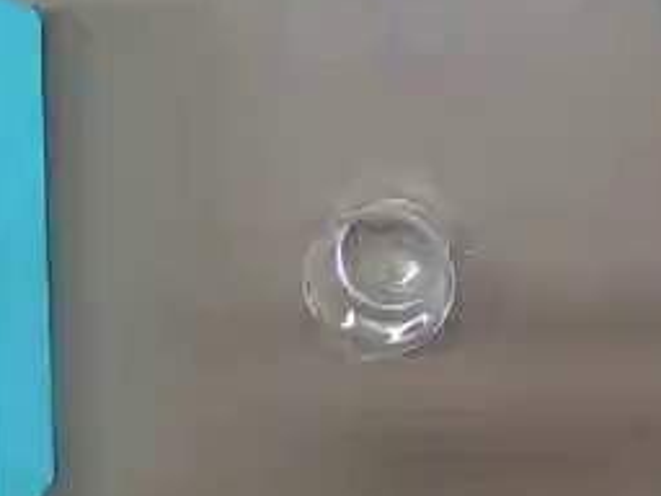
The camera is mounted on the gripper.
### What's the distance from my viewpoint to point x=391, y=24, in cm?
It's roughly 59.2 cm from the lens.

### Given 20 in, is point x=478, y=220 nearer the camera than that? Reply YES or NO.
NO

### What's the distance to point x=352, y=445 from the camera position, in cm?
Maybe 63.3 cm.

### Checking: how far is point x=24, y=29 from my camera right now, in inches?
About 23.4 in.

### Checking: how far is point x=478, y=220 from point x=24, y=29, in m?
About 0.284 m apart.

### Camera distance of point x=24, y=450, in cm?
Depth: 60.9 cm.

